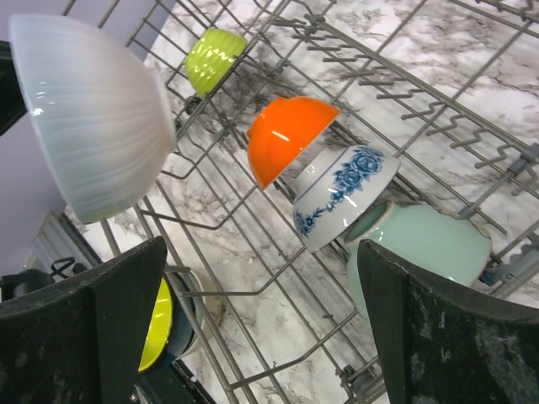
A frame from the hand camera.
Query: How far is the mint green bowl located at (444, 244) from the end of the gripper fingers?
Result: I estimate 14.0 cm.
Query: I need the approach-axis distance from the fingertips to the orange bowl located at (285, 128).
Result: 17.4 cm forward.
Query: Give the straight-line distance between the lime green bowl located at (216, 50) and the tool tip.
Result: roughly 36.0 cm
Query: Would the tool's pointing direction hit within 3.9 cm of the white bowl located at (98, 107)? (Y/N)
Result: N
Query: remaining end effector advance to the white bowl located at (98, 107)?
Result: Roughly 5.7 cm.
